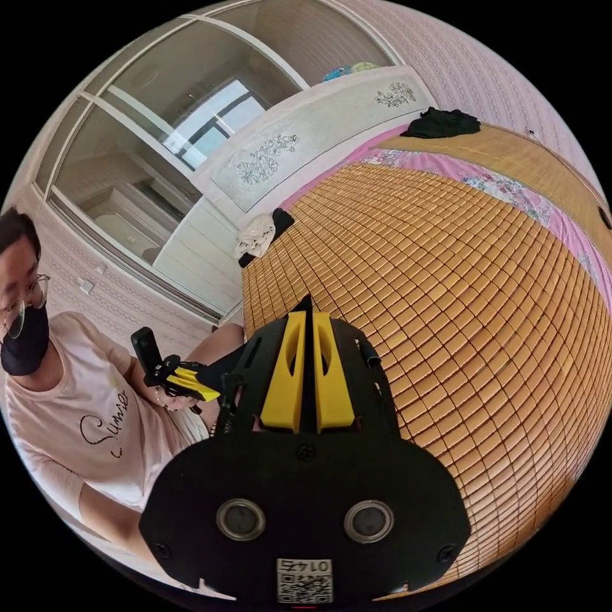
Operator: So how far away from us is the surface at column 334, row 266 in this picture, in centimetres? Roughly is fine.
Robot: 51 centimetres
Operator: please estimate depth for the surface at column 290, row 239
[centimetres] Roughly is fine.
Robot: 74 centimetres
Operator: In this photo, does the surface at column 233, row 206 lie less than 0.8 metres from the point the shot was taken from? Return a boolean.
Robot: false
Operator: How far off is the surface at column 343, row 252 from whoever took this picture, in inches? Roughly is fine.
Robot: 20 inches
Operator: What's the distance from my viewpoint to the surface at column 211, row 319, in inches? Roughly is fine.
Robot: 76 inches
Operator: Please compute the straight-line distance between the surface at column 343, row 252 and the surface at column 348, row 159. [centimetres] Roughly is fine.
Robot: 94 centimetres
